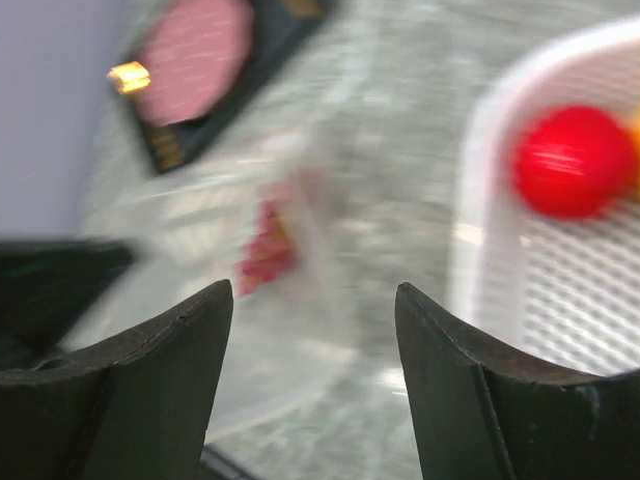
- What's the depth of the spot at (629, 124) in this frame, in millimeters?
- 264 millimeters
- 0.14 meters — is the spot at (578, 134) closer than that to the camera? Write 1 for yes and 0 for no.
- 0
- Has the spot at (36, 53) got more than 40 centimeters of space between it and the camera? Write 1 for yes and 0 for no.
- 1
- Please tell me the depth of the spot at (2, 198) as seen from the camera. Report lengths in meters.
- 0.618 meters
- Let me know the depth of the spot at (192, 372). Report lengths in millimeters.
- 110 millimeters
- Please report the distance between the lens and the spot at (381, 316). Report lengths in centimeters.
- 38.1 centimeters
